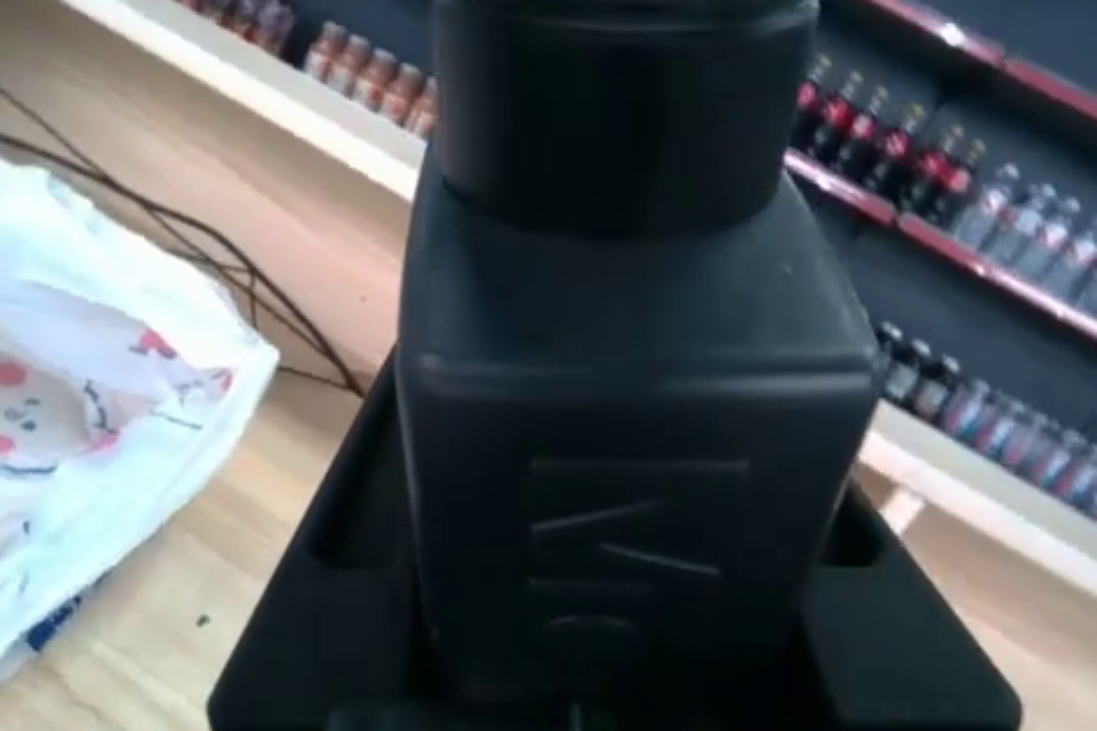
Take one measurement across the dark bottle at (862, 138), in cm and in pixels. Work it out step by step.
Physical size ≈ 25.6 cm
Edge pixels: (843, 175), (887, 93)
Apparent size = √((887 - 843)² + (175 - 93)²) = 93 px
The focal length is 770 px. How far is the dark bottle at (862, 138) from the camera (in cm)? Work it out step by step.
Distance from the camera = focal length × physical size / apparent size = 770 × 25.6 / 93 = 212.0 cm
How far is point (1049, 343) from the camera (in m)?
1.974
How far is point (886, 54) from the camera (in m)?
2.012
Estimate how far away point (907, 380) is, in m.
1.701
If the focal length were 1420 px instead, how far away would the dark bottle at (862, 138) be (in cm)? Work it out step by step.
Distance from the camera = focal length × physical size / apparent size = 1420 × 25.6 / 93 = 390.9 cm
